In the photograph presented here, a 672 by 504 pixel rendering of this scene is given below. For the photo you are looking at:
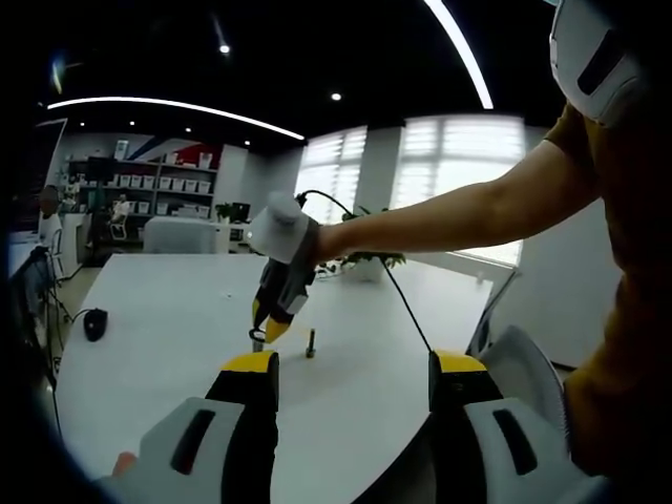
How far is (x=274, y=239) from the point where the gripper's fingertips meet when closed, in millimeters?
173

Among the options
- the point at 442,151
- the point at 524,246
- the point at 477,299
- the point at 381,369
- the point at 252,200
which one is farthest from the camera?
the point at 252,200

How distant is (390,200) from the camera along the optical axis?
9.690 feet

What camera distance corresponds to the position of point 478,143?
2100mm

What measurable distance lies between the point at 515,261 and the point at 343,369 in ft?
7.597

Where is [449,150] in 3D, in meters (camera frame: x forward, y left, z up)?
(2.366, -1.318, 1.356)

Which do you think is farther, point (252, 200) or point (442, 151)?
point (252, 200)

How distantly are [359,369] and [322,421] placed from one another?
15.5 centimetres

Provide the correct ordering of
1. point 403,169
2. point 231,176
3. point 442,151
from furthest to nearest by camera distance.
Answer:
point 231,176
point 403,169
point 442,151

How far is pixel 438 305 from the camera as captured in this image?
0.887 metres

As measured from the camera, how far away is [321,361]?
1.282 feet

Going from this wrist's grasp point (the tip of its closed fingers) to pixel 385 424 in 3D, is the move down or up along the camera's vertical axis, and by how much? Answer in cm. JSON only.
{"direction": "down", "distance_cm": 17.9}

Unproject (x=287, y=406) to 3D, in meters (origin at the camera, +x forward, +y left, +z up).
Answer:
(0.258, 0.083, -0.212)

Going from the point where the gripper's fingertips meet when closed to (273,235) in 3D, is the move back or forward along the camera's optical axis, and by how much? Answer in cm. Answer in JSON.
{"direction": "forward", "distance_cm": 12.8}

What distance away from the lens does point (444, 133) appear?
239.2 centimetres

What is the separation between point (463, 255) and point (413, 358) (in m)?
2.137

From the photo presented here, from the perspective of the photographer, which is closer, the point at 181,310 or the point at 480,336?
the point at 181,310

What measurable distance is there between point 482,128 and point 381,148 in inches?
60.54

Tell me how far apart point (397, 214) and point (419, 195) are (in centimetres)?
264.4

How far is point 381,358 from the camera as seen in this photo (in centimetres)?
43.3

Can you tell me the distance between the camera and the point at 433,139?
8.225 ft

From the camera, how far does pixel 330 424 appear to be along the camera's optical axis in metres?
0.239

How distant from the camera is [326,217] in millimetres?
3948

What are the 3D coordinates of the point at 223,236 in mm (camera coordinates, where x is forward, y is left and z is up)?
(2529, 1561, 270)

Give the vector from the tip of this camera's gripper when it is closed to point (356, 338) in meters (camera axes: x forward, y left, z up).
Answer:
(0.390, -0.022, -0.133)

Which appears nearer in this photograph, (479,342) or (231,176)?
(479,342)

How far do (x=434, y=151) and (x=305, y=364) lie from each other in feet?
9.633
